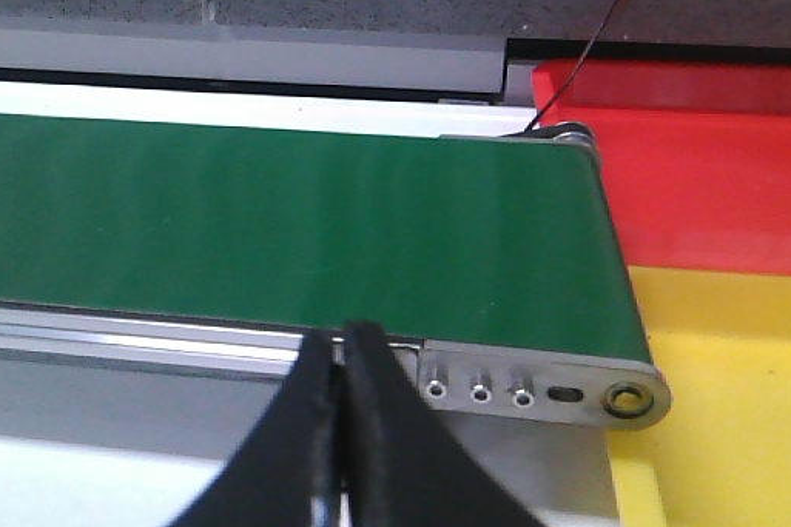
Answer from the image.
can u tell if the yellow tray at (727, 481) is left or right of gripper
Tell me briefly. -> Right, as far as I can tell.
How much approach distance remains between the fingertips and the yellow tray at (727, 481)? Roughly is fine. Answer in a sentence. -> It's 0.12 meters.
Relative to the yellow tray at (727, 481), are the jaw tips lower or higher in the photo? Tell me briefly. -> The jaw tips are higher in the photo.
